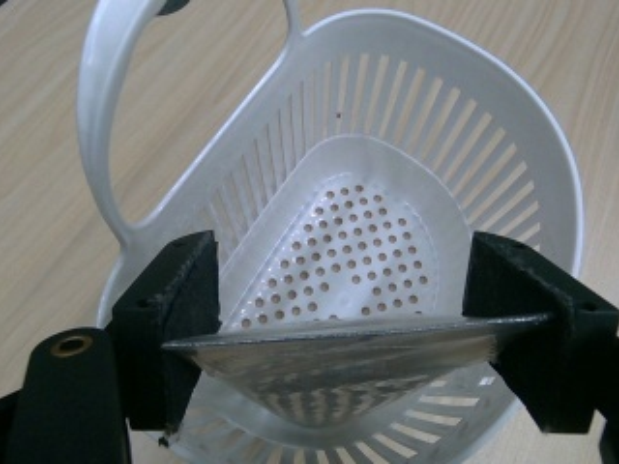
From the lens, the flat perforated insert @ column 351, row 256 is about 22.2 cm away.
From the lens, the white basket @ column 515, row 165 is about 15.6 cm away.
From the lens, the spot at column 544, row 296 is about 7.5 cm away.
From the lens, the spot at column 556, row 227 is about 13.4 cm away.
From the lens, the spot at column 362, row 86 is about 18.3 cm away.
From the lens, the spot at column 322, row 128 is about 20.4 cm away.
